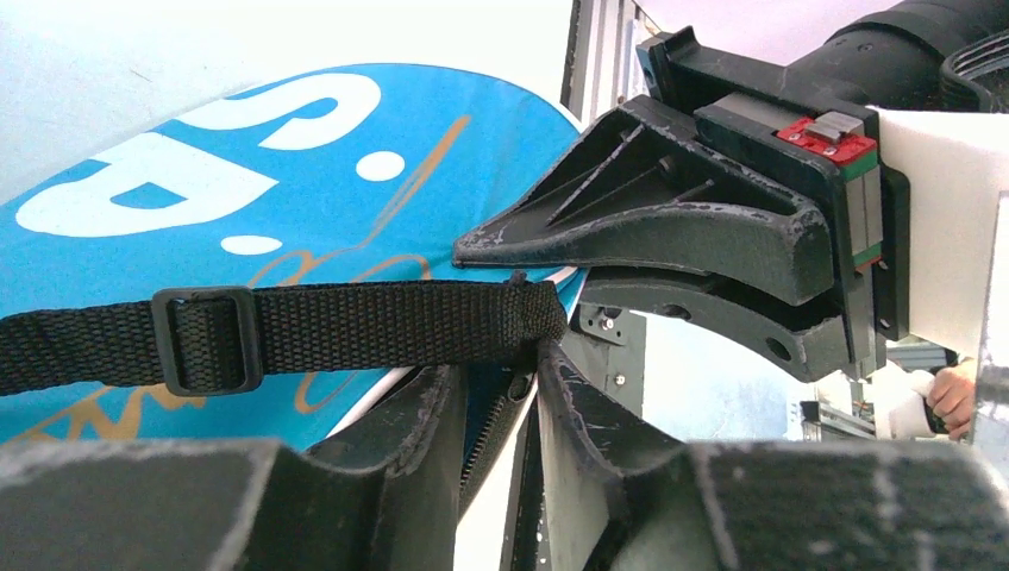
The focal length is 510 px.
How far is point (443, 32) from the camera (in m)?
0.400
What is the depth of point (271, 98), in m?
0.254
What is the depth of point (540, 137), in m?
0.230
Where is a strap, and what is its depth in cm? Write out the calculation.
Pixel: (198, 339)
Opposite edges: (280, 287), (283, 373)
Size in the image = √((283 − 280)² + (373 − 287)²) = 86 px
Physical size ≈ 2.0 cm
Distance from the camera = focal length × physical size / size in the image = 510 × 2.0 / 86 = 11.9 cm
